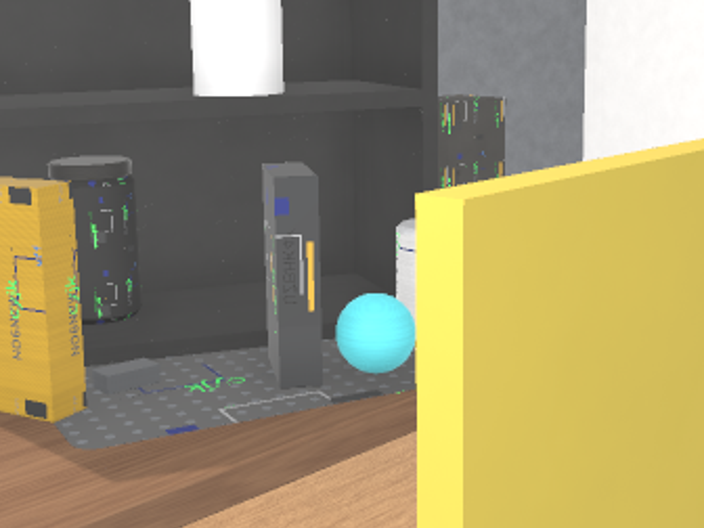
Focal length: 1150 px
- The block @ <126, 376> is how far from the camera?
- 926 millimetres
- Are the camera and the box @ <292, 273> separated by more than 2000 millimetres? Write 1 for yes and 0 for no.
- 0
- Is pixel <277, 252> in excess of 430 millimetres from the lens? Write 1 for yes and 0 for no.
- 1
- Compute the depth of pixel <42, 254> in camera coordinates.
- 828 millimetres
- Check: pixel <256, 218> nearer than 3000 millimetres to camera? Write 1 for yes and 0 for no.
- 1
